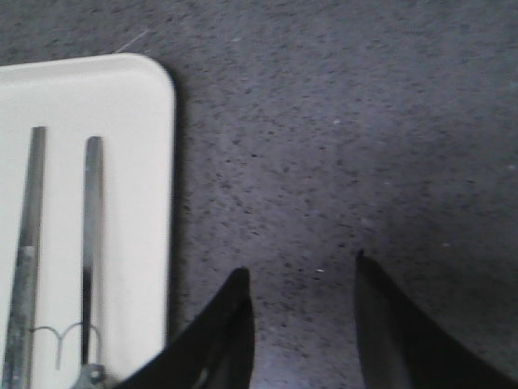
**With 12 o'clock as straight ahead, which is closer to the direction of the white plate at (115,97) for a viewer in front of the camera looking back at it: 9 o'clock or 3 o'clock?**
3 o'clock

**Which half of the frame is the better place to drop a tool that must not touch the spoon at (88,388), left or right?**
Right

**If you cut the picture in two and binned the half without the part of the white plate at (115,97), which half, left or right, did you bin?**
Right

